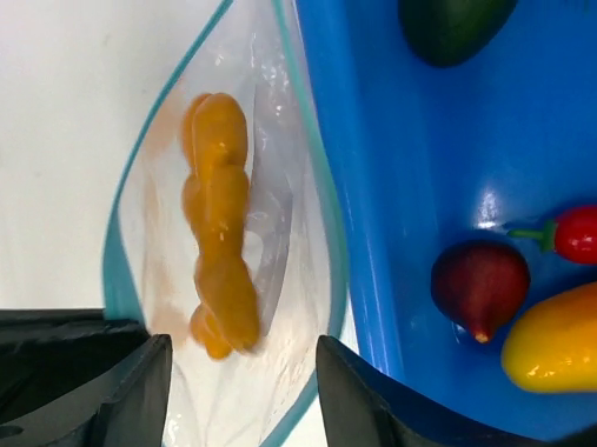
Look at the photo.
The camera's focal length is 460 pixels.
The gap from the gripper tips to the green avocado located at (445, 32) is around 0.197m.
